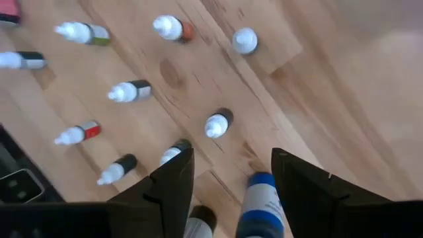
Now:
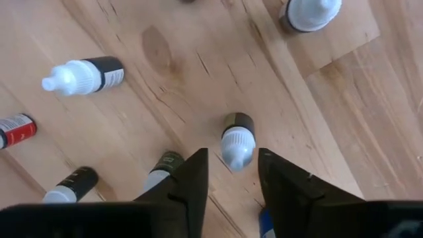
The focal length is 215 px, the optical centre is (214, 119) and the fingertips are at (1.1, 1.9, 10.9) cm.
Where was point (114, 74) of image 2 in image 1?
[144, 89]
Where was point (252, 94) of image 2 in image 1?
[230, 95]
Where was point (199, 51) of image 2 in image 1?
[194, 71]
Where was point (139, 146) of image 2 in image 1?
[162, 136]
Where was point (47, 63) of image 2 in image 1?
[107, 86]
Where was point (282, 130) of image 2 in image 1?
[252, 118]
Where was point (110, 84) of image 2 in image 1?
[142, 95]
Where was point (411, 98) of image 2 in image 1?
[335, 89]
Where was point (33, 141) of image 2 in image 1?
[97, 137]
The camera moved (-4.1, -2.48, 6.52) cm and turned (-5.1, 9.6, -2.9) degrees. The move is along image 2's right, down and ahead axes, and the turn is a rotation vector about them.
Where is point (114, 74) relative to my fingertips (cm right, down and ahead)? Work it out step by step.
Match in image 1: (144, 89)
Lens distortion: small
Without the rotation = (144, 89) rotated by (5.1, -9.6, 2.9) degrees = (102, 61)
Disparity in y = 61 - 74 = -13 px
Pixels from centre = 61 - 119 = -58 px
Depth = (focal length * move down - pixels from centre * move ahead) / disparity = (215 * (-2.48) - (-58) * 6.52) / (-13) = (-533.2 - (-378.16)) / (-13) = -155.04 / (-13) = 11.9 cm
Right of the camera = (x - centre x) * depth / focal length = (114 - 214) * 11.9 / 215 = -5.5 cm
Down from the camera = (y - centre y) * depth / focal length = (74 - 119) * 11.9 / 215 = -2.5 cm
From the fingertips = (right, down, depth) - fingertips = (-5.5, -2.5, 11.9) - (1.1, 1.9, 10.9) = (-6.6, -4.4, 1.0) cm
Between the fingers? no
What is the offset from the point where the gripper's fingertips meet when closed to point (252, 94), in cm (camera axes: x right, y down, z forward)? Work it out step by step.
Match in image 1: (230, 95)
Lens distortion: small
Without the rotation = (230, 95) rotated by (5.1, -9.6, 2.9) degrees = (196, 75)
Disparity in x = 196 - 252 = -56 px
Pixels from centre = 196 - 214 = -18 px
Depth = (focal length * move right - pixels from centre * move ahead) / disparity = (215 * (-4.1) - (-18) * 6.52) / (-56) = (-881.5 - (-117.36)) / (-56) = -764.14 / (-56) = 13.6 cm
Right of the camera = (x - centre x) * depth / focal length = (252 - 214) * 13.6 / 215 = 2.4 cm
Down from the camera = (y - centre y) * depth / focal length = (94 - 119) * 13.6 / 215 = -1.6 cm
From the fingertips = (right, down, depth) - fingertips = (2.4, -1.6, 13.6) - (1.1, 1.9, 10.9) = (1.3, -3.5, 2.7) cm
Between the fingers? no
